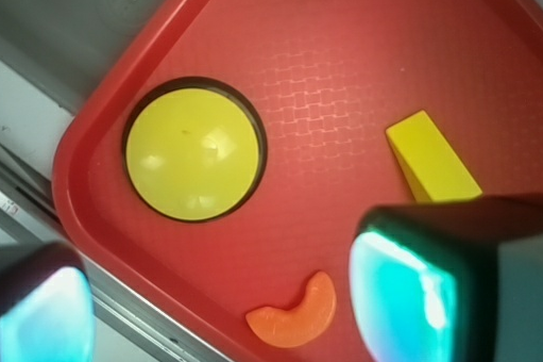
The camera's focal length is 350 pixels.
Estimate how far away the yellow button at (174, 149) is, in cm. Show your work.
Real size ≈ 7.5 cm
Edge pixels: (122, 149), (266, 149)
Size in pixels = 266 - 122 = 144 px
Depth = focal length * real size / size in pixels = 350 * 7.5 / 144 = 18.2 cm
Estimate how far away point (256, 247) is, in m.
0.219
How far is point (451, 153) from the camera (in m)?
0.211
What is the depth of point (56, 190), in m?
0.204
